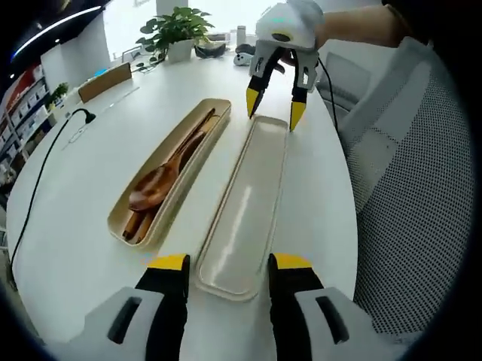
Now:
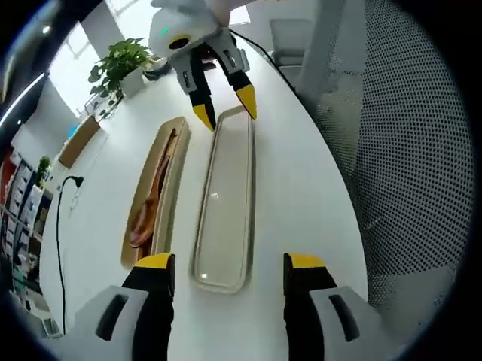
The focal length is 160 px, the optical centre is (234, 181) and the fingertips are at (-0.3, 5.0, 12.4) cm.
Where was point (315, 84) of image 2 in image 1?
[357, 131]
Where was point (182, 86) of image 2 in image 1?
[251, 67]
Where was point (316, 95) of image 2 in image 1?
[354, 139]
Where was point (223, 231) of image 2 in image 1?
[241, 231]
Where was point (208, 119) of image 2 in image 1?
[251, 111]
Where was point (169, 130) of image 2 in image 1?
[209, 108]
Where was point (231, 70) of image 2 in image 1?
[300, 84]
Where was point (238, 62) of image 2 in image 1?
[309, 81]
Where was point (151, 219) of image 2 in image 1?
[164, 185]
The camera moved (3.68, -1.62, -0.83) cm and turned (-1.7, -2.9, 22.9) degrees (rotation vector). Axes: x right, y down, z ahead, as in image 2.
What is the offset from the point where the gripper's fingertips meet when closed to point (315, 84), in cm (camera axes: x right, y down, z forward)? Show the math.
Same point in image 1: (357, 131)
Lens distortion: too large to triangulate
Estimated depth ≈ 19.5 cm
Right of the camera ≈ 13.0 cm
Down from the camera ≈ -15.5 cm
Offset = (right, down, depth) - fingertips = (13.0, -15.5, 19.5) - (-0.3, 5.0, 12.4) = (13.3, -20.5, 7.1) cm
Would closing now pinch that exact spot? no
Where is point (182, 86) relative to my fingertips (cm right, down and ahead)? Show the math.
Same point in image 1: (251, 67)
Lens distortion: too large to triangulate
Estimated depth ≈ 18.6 cm
Right of the camera ≈ -7.2 cm
Down from the camera ≈ -13.4 cm
Offset = (right, down, depth) - fingertips = (-7.2, -13.4, 18.6) - (-0.3, 5.0, 12.4) = (-6.9, -18.4, 6.2) cm
Would closing now pinch that exact spot? no
